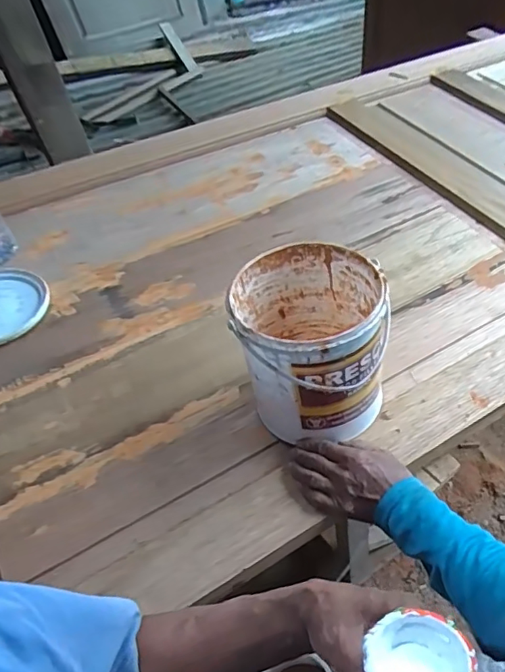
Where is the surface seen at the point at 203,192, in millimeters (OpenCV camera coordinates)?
(-80, -272, 1132)

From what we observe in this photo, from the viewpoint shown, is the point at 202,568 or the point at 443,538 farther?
the point at 202,568

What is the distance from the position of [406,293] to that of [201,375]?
0.365 m

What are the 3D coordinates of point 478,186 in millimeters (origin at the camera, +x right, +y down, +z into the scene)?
(464, -299, 1040)

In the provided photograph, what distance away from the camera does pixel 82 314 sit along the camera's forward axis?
3.008 feet

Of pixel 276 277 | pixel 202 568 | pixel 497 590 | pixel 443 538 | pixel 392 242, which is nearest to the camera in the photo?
pixel 497 590

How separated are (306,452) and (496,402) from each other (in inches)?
11.02

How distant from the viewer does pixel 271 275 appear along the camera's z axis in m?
0.686

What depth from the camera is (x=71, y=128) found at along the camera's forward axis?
4.970ft

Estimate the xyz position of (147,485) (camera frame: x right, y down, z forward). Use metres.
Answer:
(-0.128, 0.198, 0.684)

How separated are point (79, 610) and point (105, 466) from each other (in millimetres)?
341

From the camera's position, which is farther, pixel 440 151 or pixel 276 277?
pixel 440 151

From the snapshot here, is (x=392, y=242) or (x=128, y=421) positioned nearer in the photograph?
(x=128, y=421)

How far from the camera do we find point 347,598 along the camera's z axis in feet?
1.173

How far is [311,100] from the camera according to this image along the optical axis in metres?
1.332

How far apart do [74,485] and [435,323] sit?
57.1 cm

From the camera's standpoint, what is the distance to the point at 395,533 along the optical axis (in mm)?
541

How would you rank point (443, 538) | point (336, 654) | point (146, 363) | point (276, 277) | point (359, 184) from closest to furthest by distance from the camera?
point (336, 654), point (443, 538), point (276, 277), point (146, 363), point (359, 184)

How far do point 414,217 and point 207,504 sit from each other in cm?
67.4

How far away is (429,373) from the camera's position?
74.2cm

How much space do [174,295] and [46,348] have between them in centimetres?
20.6

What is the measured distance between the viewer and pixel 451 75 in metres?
1.425

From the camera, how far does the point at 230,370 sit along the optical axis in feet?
2.618
